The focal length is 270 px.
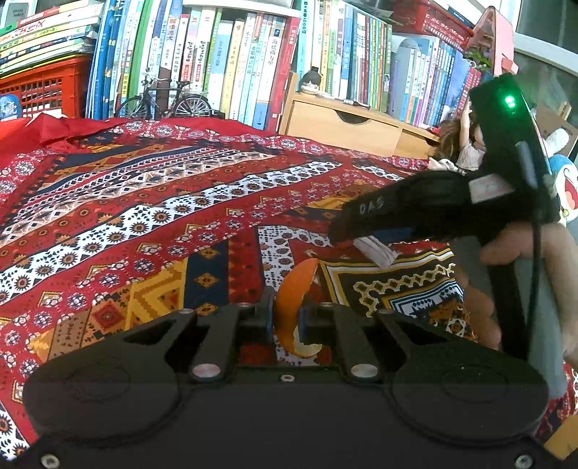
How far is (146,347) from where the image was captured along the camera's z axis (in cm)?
6.3

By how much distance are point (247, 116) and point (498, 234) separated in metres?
0.47

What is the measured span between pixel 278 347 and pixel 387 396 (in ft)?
0.39

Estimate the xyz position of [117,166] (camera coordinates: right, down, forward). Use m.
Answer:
(-0.212, -0.077, 0.285)

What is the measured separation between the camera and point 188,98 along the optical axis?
16.24 inches

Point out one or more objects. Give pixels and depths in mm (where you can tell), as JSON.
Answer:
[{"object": "red crate", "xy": [40, 90]}, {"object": "doll", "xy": [459, 144], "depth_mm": 534}, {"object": "patterned cloth", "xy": [152, 224], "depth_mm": 217}, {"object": "paper scrap", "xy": [376, 251]}, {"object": "model bicycle", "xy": [163, 101], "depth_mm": 400}, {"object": "wooden drawer box", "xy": [343, 123], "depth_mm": 476}]

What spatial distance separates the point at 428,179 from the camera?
5.04 inches

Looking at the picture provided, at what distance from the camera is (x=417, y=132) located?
0.54 metres

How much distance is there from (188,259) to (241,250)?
4.5 centimetres

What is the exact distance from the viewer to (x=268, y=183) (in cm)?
32.7

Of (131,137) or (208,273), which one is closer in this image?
(208,273)

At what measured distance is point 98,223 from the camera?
0.649ft

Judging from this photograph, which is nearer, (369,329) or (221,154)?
(369,329)

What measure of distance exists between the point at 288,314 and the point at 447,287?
0.673 ft

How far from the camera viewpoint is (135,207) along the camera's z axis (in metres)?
0.23

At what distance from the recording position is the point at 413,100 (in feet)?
1.65

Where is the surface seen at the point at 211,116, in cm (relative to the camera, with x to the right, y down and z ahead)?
(-13.5, -19.8, 44.2)

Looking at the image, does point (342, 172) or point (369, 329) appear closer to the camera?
point (369, 329)
